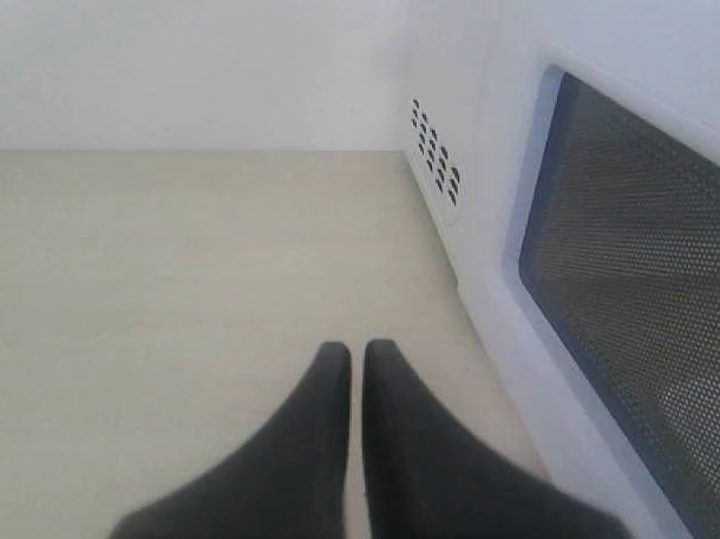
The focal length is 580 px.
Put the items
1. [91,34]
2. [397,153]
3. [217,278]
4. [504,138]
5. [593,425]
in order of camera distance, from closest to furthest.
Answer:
[593,425] < [504,138] < [217,278] < [91,34] < [397,153]

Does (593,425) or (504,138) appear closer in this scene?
(593,425)

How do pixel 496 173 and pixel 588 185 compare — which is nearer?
pixel 588 185

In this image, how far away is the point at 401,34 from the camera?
61.1cm

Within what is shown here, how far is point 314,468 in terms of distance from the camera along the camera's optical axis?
0.069 meters

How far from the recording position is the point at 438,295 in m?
0.468

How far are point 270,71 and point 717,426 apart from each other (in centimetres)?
55.0

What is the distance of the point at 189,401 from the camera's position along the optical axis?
36.7 cm

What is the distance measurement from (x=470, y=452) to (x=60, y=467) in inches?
12.58

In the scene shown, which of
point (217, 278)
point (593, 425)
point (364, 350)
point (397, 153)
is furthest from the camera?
point (397, 153)

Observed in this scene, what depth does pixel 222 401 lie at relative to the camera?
0.368 meters

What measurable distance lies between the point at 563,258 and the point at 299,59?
429 millimetres

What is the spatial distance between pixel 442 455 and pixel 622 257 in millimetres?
193

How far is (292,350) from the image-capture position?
1.337 feet

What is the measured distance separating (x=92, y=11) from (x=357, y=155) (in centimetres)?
31.0

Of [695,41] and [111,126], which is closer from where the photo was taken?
[695,41]

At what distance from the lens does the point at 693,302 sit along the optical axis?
199mm

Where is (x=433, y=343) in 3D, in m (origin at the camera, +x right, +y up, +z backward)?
(0.053, -0.053, -0.419)

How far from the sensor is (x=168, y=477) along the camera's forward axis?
1.060ft

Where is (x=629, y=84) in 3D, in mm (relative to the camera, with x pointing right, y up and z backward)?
(97, 67, -208)

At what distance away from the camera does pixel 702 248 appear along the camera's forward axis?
19.2cm

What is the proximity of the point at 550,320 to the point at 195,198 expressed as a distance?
396 millimetres

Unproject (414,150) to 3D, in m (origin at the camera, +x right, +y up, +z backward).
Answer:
(0.058, 0.126, -0.610)
